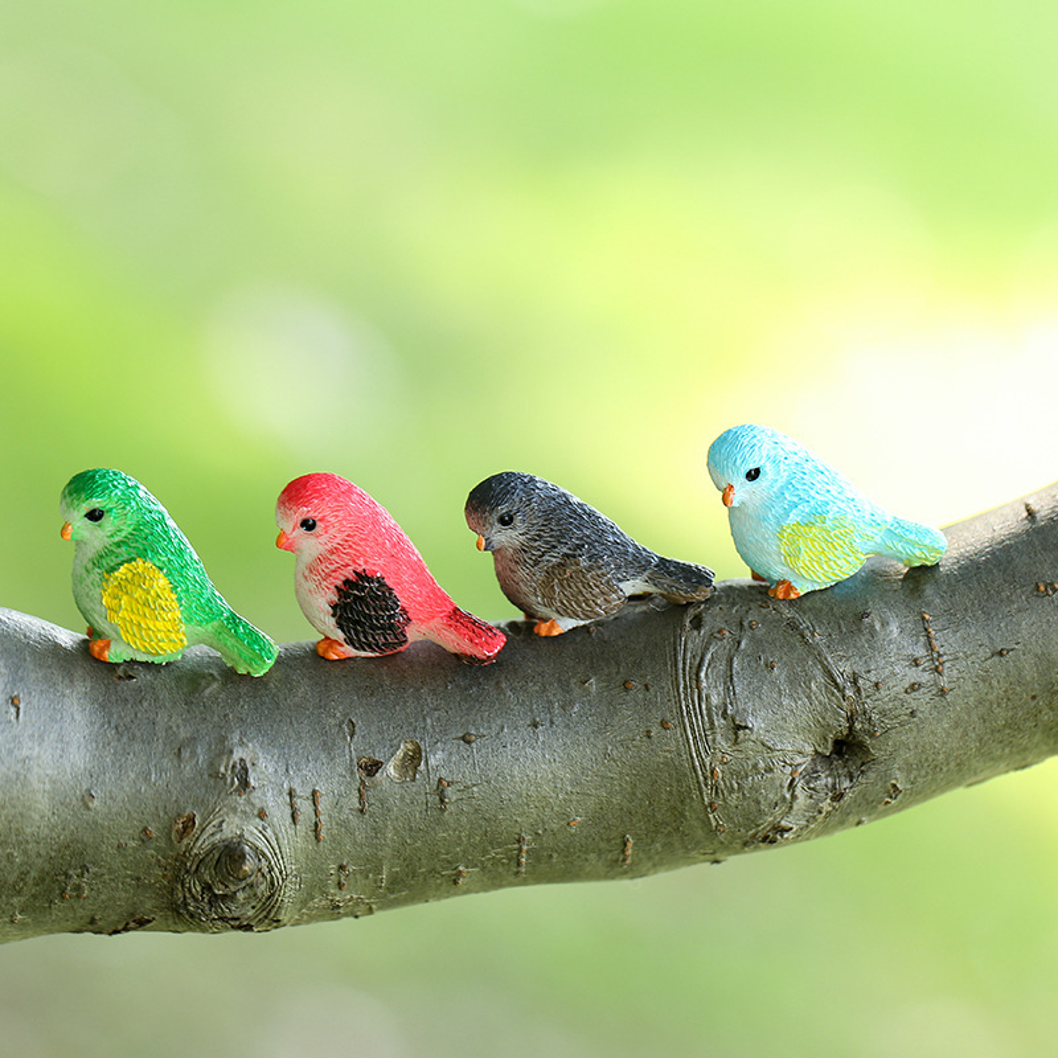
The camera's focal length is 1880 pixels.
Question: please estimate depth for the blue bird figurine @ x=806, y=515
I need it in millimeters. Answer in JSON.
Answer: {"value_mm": 230}

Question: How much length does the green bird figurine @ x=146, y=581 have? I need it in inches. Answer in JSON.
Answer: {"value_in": 1.2}

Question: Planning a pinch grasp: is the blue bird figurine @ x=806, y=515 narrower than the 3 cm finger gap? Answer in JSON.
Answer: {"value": true}

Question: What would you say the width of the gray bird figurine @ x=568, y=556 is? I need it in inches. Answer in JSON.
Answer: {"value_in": 0.6}

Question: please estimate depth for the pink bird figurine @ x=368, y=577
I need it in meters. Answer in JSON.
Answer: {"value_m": 0.226}

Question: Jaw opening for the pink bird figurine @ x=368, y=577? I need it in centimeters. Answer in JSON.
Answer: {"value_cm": 1.7}

